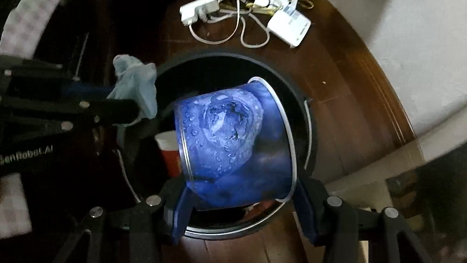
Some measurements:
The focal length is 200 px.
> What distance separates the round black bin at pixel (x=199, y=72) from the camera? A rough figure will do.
30 cm
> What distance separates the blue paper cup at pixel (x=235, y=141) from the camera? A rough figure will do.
9 cm
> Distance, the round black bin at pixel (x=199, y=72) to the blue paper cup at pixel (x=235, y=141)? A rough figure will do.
23 cm
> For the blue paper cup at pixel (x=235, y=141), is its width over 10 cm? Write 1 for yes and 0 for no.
0
